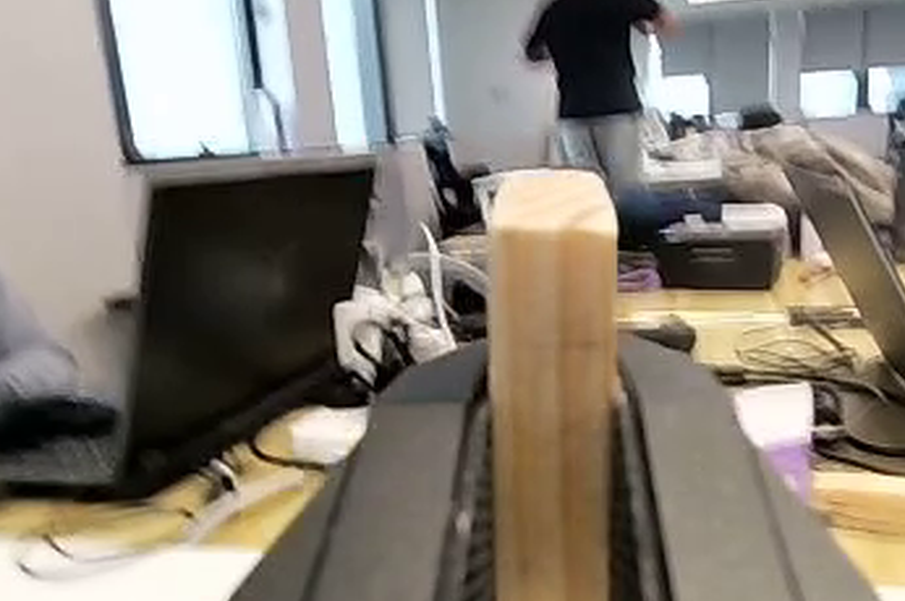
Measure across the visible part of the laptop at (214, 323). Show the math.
Real size: about 32.1 cm
Edge pixels: (117, 497), (307, 160)
Size in pixels = sqrt((307 - 117)^2 + (497 - 160)^2) = 387 px
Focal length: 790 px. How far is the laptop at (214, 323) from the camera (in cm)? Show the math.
Distance = focal length * real size / size in pixels = 790 * 32.1 / 387 = 65.5 cm
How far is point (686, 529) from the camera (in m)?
0.065
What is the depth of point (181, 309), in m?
0.617
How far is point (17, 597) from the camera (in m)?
0.475
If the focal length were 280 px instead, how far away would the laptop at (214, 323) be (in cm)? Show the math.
Distance = focal length * real size / size in pixels = 280 * 32.1 / 387 = 23.2 cm
